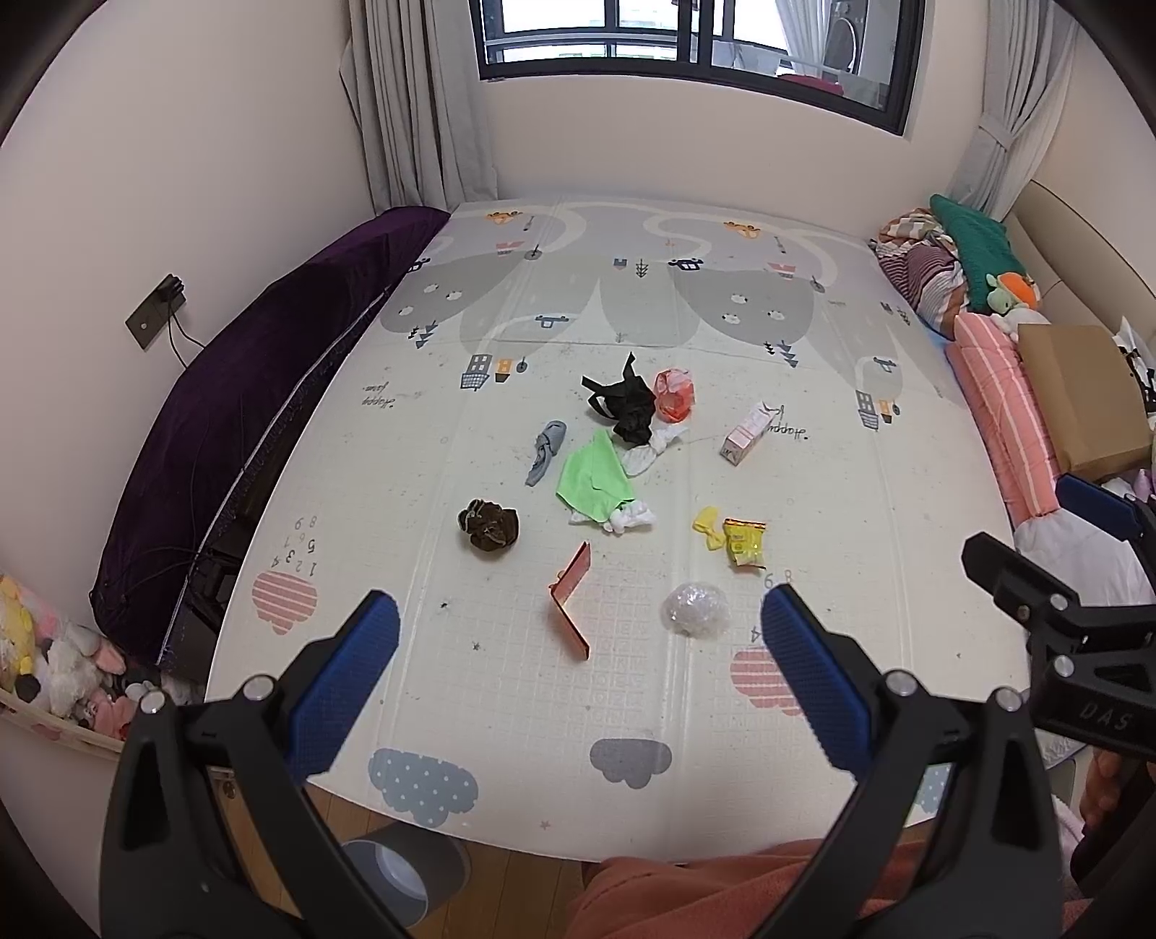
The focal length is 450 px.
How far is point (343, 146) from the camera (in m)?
1.04
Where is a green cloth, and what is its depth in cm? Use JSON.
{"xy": [592, 484], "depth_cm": 69.2}
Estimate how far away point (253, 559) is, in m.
0.64
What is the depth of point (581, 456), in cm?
72.8
